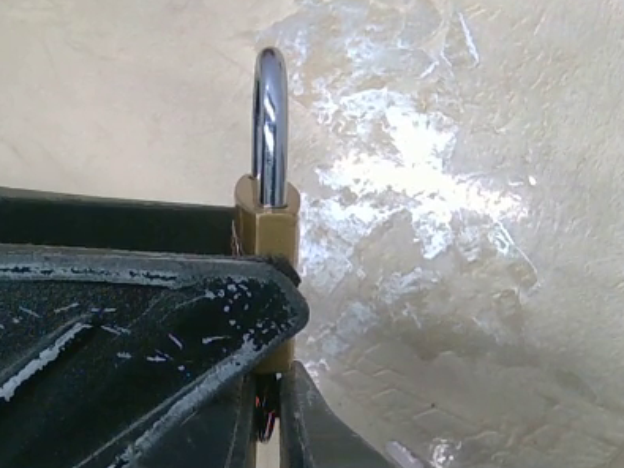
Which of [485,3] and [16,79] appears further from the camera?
[16,79]

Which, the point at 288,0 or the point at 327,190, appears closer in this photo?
the point at 327,190

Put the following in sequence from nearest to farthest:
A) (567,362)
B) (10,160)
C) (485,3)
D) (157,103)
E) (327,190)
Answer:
(567,362), (485,3), (327,190), (157,103), (10,160)

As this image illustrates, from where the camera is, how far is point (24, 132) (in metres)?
0.358

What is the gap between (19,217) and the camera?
0.135m

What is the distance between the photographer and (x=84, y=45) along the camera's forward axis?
340 mm

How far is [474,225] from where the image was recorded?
8.35 inches

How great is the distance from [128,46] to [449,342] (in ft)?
0.725

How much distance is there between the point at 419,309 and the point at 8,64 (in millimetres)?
303

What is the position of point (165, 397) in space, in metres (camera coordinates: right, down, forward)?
(-0.026, 0.028, 0.105)

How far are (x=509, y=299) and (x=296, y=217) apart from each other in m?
0.116

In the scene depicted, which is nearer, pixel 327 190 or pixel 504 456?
pixel 504 456

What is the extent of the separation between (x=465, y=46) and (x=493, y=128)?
0.106ft

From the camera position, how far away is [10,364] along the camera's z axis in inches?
3.83

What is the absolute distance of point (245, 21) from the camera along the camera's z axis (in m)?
0.281

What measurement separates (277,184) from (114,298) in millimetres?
33

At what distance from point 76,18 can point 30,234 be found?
0.252m

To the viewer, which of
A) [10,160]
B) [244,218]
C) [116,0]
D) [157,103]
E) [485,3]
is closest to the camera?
[244,218]

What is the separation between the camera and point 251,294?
104 millimetres

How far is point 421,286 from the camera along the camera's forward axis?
218mm

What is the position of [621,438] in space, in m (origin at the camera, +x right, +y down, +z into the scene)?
(0.089, 0.059, 0.178)

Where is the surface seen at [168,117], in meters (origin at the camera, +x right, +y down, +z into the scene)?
(-0.068, -0.054, 0.297)

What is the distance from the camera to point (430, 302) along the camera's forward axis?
21.5cm
